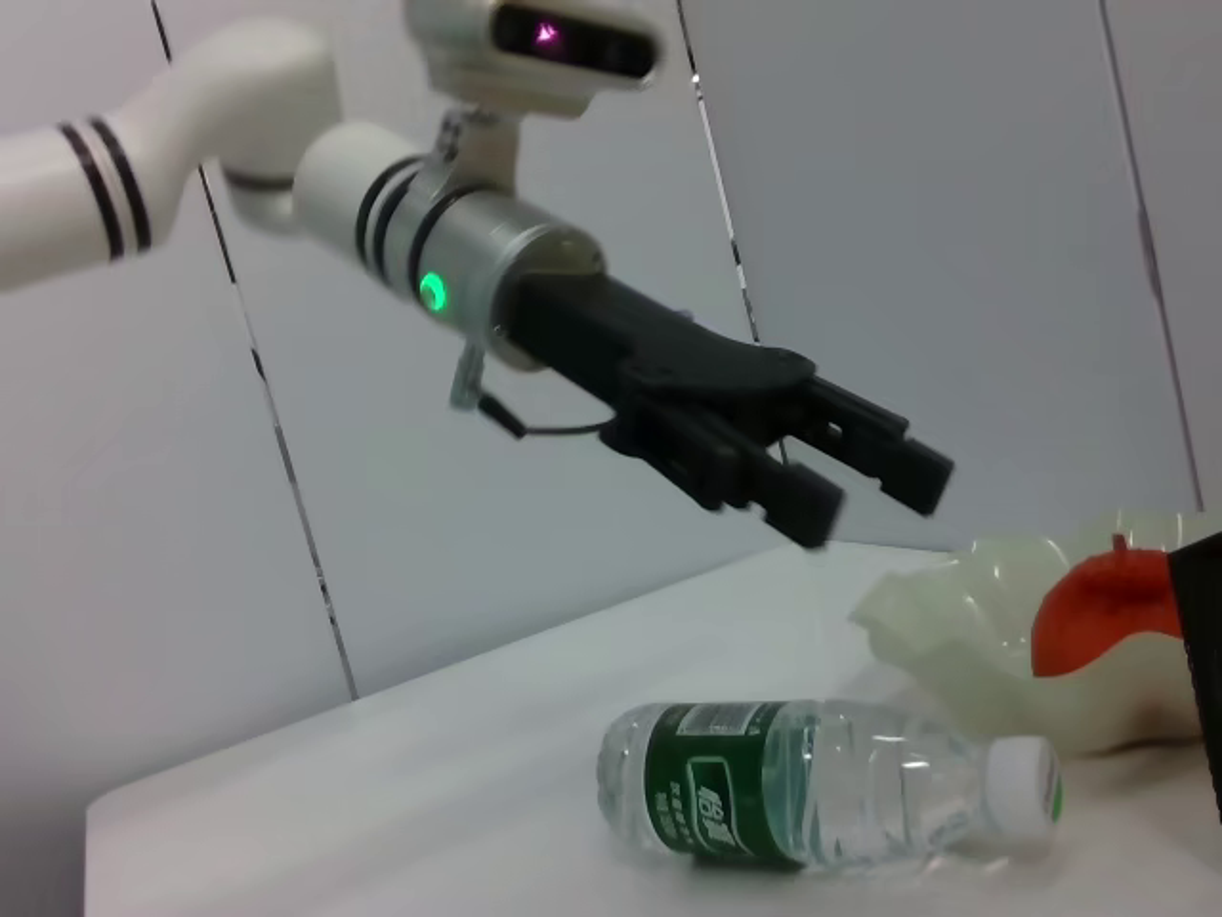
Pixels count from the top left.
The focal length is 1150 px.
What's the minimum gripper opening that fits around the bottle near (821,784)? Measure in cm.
About 6.2 cm
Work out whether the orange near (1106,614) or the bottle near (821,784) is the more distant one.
The orange
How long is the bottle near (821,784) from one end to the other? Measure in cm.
About 17.7 cm
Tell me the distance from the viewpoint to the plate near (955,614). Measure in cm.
About 60.4 cm
